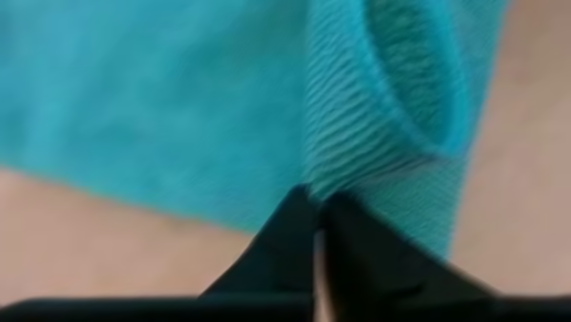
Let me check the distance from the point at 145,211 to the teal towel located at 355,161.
Roughly 8.1 cm

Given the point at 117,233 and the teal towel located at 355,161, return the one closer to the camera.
The teal towel located at 355,161

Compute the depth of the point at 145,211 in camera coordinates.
Roughly 14.6 cm

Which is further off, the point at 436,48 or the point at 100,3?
The point at 100,3

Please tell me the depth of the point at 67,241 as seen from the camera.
Roughly 14.7 cm

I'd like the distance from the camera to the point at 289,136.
Roughly 14.4 cm

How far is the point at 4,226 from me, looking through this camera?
Roughly 14.9 cm

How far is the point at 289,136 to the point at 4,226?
Roughly 10.2 cm

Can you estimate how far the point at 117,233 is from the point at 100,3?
Roughly 8.4 cm

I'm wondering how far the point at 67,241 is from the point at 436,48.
Roughly 12.8 cm

